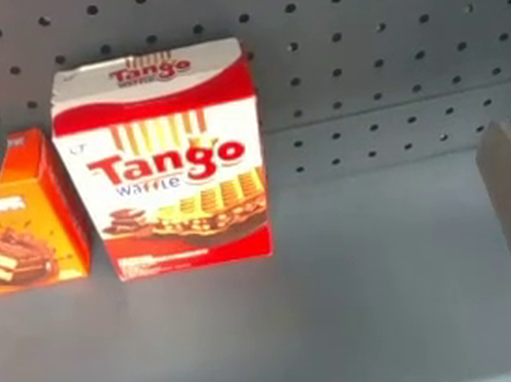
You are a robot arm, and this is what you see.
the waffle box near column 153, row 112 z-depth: 29.0 centimeters
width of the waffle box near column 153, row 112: 9.6 centimeters
